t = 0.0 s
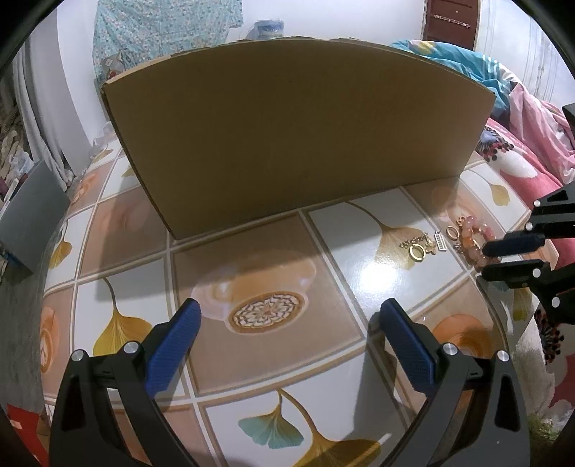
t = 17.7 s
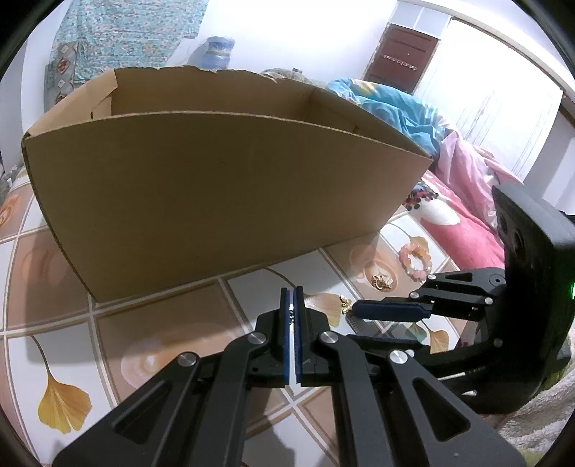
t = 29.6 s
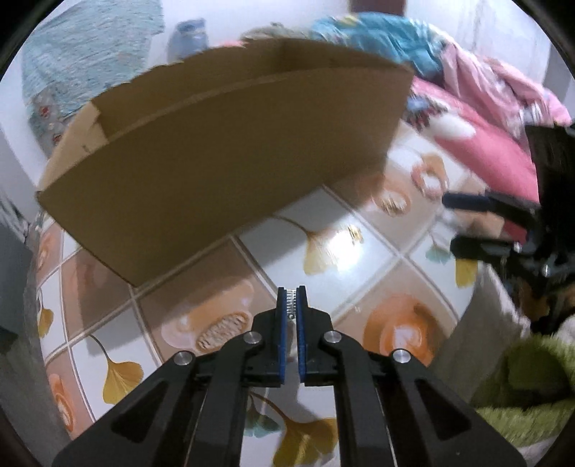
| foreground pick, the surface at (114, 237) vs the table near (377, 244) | the surface at (114, 237) |
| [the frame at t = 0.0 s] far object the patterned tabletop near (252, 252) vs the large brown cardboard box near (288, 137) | the patterned tabletop |
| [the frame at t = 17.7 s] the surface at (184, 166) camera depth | 2.8 inches |
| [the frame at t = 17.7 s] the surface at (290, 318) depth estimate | 3.9 inches |
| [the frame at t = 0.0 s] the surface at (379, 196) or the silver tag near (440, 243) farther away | the surface at (379, 196) |
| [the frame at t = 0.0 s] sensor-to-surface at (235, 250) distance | 5.5 inches |
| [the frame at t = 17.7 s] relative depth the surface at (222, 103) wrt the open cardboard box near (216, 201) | 5.6 inches |
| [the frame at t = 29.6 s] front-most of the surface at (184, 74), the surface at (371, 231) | the surface at (371, 231) |
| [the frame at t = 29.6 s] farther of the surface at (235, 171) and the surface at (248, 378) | the surface at (235, 171) |
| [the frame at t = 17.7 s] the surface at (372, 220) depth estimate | 8.4 inches |
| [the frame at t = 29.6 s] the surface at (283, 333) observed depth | 3.3 inches |
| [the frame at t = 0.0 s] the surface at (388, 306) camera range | 3.9 inches |
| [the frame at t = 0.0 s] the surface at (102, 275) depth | 4.9 inches |
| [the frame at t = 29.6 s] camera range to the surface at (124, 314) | 5.2 inches |
